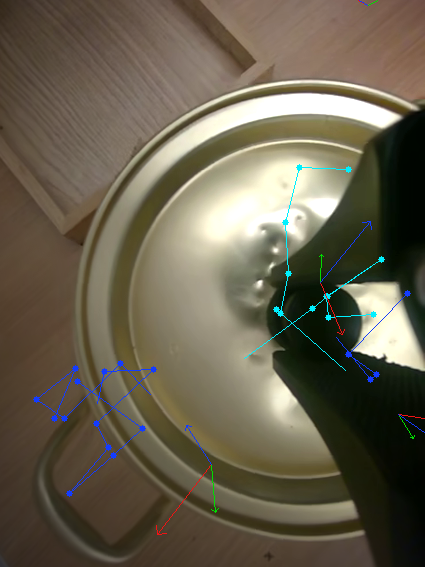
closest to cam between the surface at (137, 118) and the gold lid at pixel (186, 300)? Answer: gold lid at pixel (186, 300)
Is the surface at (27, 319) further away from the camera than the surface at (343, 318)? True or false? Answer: true
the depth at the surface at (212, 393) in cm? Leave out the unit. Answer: 14.2
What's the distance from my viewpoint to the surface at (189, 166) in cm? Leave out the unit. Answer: 14.4
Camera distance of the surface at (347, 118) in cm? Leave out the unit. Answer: 13.9
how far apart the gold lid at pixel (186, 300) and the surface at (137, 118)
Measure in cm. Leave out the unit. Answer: 13.8
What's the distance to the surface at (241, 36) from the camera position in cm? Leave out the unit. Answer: 20.5
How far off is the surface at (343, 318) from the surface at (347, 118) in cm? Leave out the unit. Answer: 8.3
